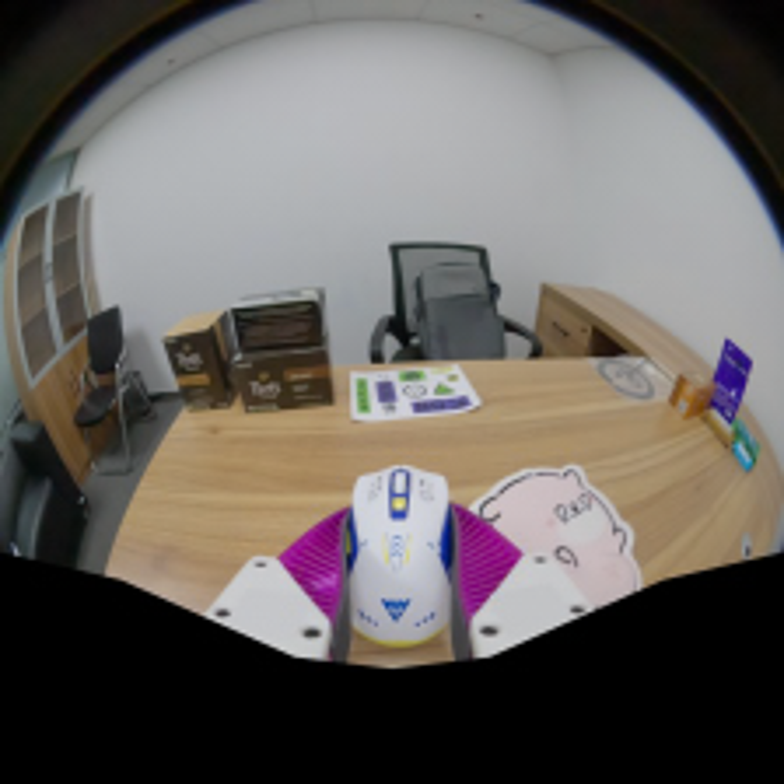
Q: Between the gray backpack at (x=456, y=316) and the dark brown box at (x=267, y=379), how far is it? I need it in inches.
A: 32.9
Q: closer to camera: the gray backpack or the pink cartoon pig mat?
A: pink cartoon pig mat
